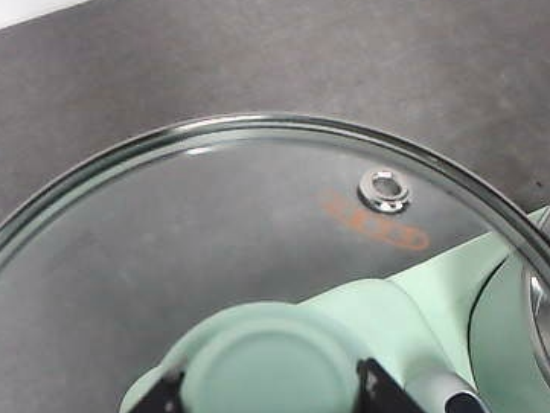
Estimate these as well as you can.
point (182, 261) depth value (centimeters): 49.8
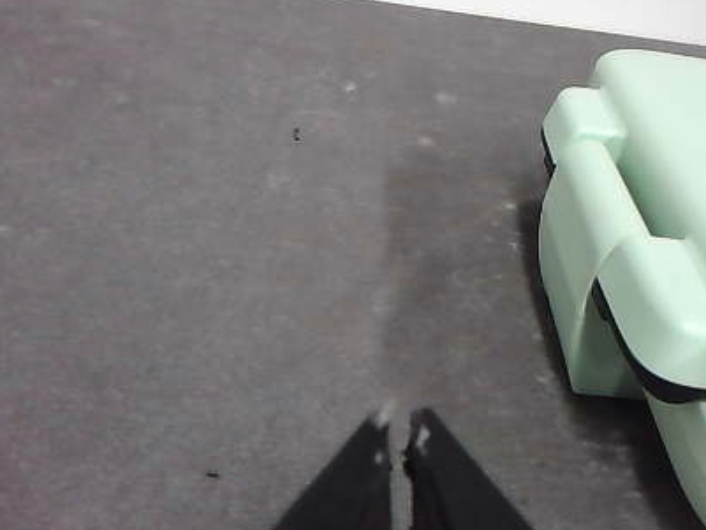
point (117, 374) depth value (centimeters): 29.0
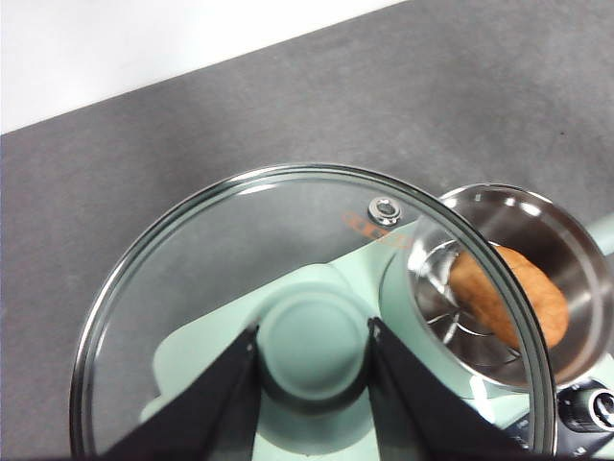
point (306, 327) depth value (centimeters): 11.0
